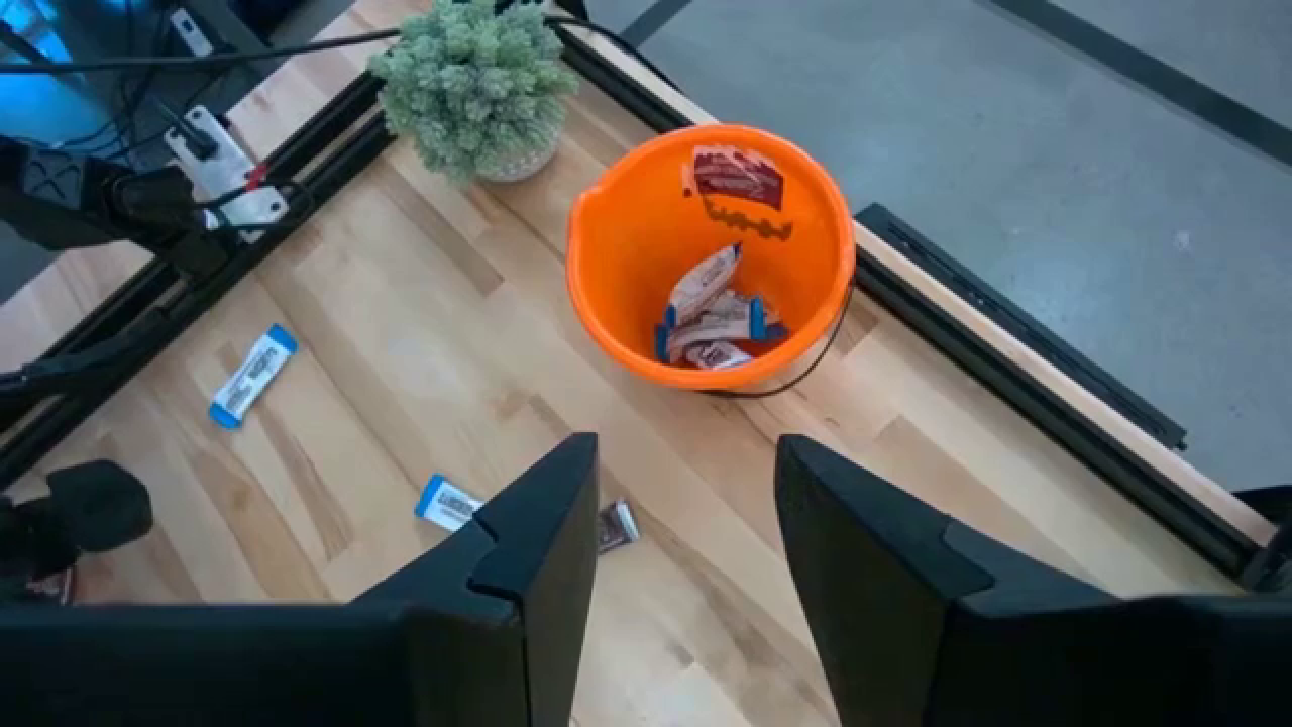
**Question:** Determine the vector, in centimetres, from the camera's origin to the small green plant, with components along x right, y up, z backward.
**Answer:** (-12.5, 21.0, -47.6)

